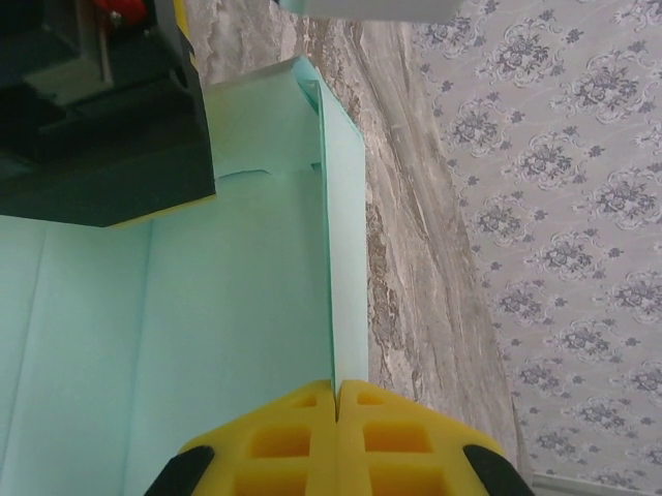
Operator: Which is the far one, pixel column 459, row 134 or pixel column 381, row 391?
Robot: Pixel column 459, row 134
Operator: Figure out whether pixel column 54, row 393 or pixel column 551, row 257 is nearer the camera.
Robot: Pixel column 54, row 393
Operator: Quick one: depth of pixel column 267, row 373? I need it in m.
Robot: Approximately 0.133 m
